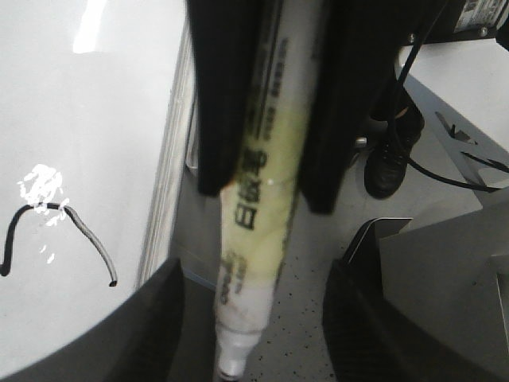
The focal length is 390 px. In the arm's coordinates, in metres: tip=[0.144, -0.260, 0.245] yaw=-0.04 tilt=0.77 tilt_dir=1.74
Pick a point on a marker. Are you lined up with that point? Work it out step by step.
Marker: at (258, 198)
Where the gripper would land if it went straight down: (253, 286)
Gap right in the image ≈ 0.006 m
Gap up in the image ≈ 0.013 m
Image right, in the arm's axes = (cos(yaw), sin(yaw)) = (cos(-0.04), sin(-0.04)) = (0.999, -0.040)
Image up, in the arm's axes = (-sin(yaw), cos(yaw)) = (0.040, 0.999)
Move = gap right · image right + gap up · image up = 0.006 · (0.999, -0.040) + 0.013 · (0.040, 0.999) = (0.007, 0.013) m
Goal = tip + move = (0.144, -0.260) + (0.007, 0.013) = (0.151, -0.247) m
Distance to move = √(0.007² + 0.013²) = 0.015 m
Lined up (within 0.02 m)? 0.015 < 0.02, so yes
